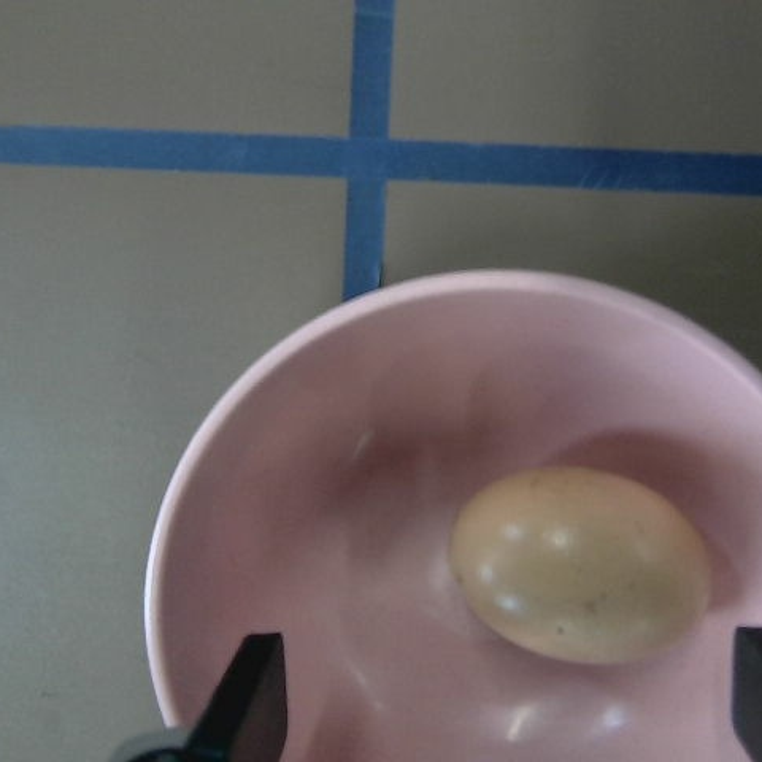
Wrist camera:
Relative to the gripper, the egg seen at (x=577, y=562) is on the right.
